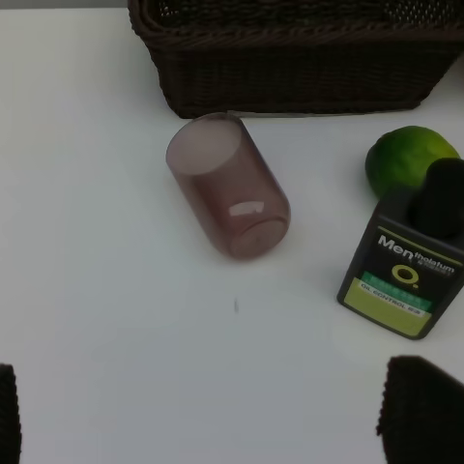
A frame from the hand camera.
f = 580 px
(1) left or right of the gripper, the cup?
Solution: right
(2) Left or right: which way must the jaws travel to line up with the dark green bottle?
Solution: right
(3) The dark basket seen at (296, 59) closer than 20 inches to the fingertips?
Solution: yes
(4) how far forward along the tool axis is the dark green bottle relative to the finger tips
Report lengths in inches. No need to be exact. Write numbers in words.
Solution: eight inches
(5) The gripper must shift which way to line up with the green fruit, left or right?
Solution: right
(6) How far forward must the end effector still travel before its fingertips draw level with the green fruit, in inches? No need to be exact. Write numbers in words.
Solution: thirteen inches
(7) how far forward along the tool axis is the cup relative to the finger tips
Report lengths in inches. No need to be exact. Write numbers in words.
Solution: eleven inches
